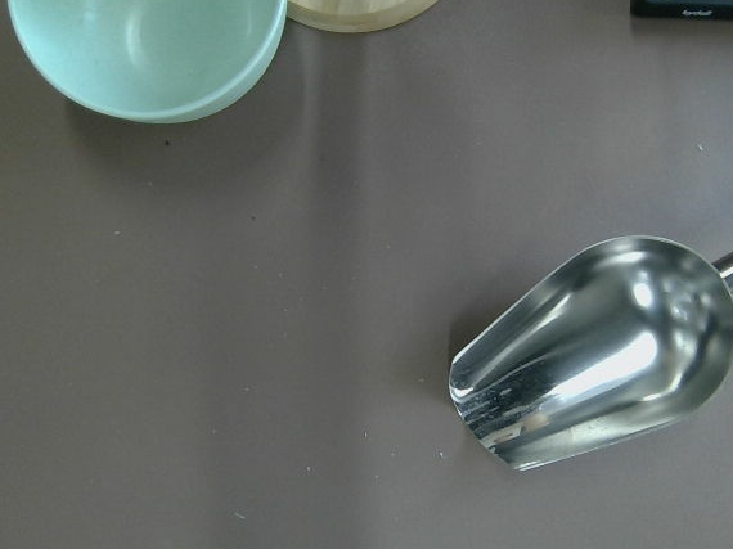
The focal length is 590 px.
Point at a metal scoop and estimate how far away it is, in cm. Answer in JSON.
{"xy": [621, 342], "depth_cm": 30.7}
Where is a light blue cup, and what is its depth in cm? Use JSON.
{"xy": [149, 57], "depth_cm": 33.3}
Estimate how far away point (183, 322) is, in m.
0.337
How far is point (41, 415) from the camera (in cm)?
33.8
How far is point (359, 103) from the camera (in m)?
0.337
